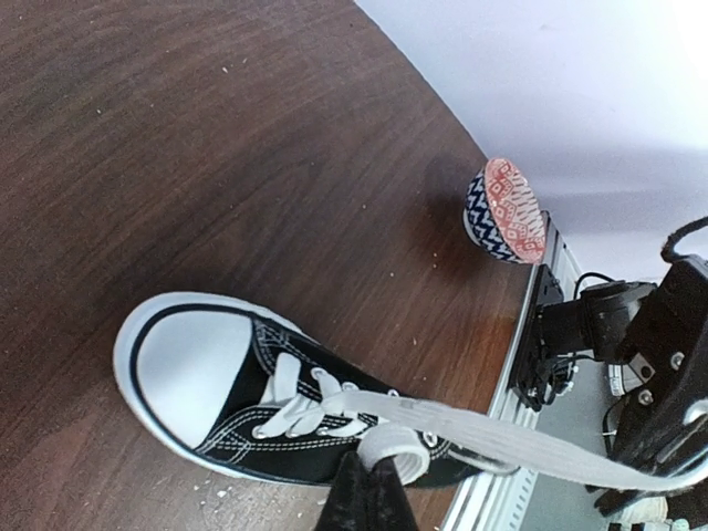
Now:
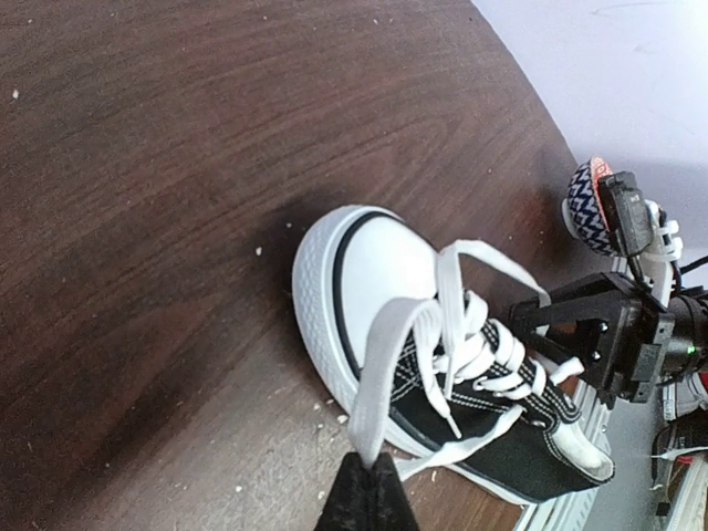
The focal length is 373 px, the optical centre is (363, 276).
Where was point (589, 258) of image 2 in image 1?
[498, 264]
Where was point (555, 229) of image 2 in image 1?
[455, 242]
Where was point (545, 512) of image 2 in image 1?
[468, 526]
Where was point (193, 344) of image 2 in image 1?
[84, 458]
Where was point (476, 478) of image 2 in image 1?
hidden
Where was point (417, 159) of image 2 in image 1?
[270, 224]
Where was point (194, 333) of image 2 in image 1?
[82, 449]
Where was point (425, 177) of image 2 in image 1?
[280, 242]
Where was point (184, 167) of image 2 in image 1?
[42, 307]
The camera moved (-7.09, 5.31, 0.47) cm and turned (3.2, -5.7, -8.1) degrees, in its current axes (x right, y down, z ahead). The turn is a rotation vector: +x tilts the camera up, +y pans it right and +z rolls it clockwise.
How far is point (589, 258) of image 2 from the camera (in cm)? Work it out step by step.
Same point in image 1: (498, 264)
Lens distortion: too large to triangulate
Depth ≈ 39.4 cm
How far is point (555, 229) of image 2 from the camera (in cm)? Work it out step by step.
Same point in image 1: (455, 242)
Lens distortion: too large to triangulate
Depth ≈ 35.3 cm
